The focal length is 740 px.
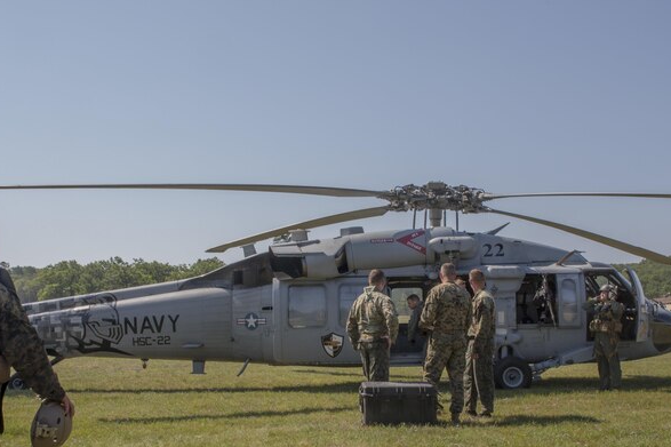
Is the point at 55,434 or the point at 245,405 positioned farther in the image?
the point at 245,405

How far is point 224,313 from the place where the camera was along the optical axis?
45.2 feet

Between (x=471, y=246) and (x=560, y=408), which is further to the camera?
(x=471, y=246)

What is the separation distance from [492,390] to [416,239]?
4.37 meters

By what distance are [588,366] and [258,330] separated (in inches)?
364

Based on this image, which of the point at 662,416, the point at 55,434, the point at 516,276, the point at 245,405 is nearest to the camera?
the point at 55,434

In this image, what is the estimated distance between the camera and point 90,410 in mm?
10960

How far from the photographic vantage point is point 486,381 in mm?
9605

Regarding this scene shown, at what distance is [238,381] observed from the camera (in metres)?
16.2

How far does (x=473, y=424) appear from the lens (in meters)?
8.94

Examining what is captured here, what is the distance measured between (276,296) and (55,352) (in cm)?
428

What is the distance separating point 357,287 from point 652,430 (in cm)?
650

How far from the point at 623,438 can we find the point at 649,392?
477 centimetres

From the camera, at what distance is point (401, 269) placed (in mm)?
13658

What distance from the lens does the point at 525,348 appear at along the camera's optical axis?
13.5 metres

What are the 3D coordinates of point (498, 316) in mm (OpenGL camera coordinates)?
(3018, -1720, -13428)

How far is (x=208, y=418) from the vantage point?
10.0 metres

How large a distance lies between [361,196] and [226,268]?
134 inches

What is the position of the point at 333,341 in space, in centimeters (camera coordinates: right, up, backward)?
(-4, -221, -1358)

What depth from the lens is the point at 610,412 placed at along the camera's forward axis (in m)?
9.74

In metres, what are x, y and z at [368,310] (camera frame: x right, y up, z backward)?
(0.47, -1.25, -10.40)

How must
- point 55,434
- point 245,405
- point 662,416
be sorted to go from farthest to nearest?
1. point 245,405
2. point 662,416
3. point 55,434

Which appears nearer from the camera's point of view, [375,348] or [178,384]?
[375,348]
